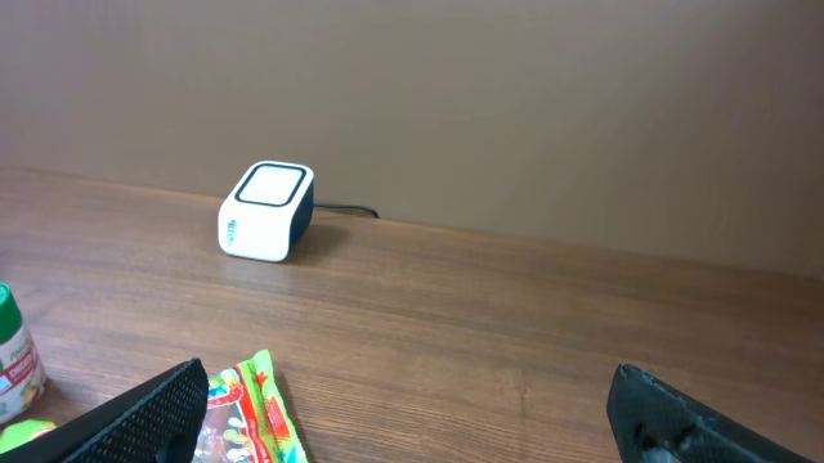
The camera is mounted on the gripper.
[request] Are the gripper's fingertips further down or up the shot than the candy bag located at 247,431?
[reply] up
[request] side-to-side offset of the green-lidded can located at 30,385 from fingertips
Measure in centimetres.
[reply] 26.7 centimetres left
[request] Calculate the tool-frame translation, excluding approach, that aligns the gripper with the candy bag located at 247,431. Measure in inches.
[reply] 4.0 inches left, 5.9 inches down
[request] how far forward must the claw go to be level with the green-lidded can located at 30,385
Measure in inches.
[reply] 5.8 inches
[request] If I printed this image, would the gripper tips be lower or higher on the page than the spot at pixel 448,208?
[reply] lower
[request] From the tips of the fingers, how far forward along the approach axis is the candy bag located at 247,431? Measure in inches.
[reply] 4.3 inches
